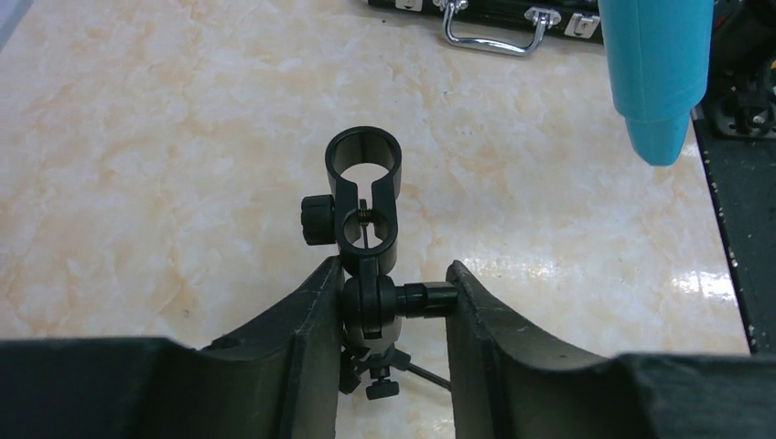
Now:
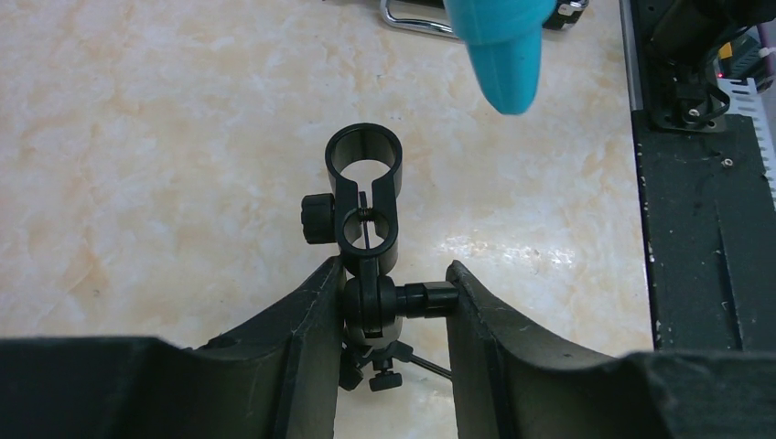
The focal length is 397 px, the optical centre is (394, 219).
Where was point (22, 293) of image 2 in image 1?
[112, 315]
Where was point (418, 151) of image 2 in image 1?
[493, 164]
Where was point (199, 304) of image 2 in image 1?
hidden
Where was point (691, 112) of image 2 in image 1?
[755, 119]
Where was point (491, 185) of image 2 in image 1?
[567, 195]
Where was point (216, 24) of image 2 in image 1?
[281, 46]
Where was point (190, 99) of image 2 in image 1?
[263, 118]
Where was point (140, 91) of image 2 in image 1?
[213, 112]
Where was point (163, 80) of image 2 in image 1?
[234, 101]
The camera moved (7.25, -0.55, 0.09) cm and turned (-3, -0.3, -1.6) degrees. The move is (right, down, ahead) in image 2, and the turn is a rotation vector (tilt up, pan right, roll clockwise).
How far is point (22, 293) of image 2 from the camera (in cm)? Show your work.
In image 1: (112, 315)
Lens distortion: small
Without the rotation = (112, 315) rotated by (3, 0.3, 1.6) degrees = (116, 285)
Disparity in x = 116 − 22 = 94 px
Pixels from centre = 116 − 394 = -278 px
Depth = (focal length × move right − pixels from centre × move ahead) / disparity = (397 × 7.25 − (-278) × 0.09) / 94 = (2878.25 − (-25.02)) / 94 = 2903.27 / 94 = 30.9 cm
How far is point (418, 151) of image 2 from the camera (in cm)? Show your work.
In image 1: (493, 164)
Lens distortion: small
Without the rotation = (493, 164) rotated by (3, 0.3, 1.6) degrees = (498, 145)
Disparity in x = 498 − 418 = 80 px
Pixels from centre = 498 − 394 = 104 px
Depth = (focal length × move right − pixels from centre × move ahead) / disparity = (397 × 7.25 − 104 × 0.09) / 80 = (2878.25 − 9.36) / 80 = 2868.89 / 80 = 35.9 cm
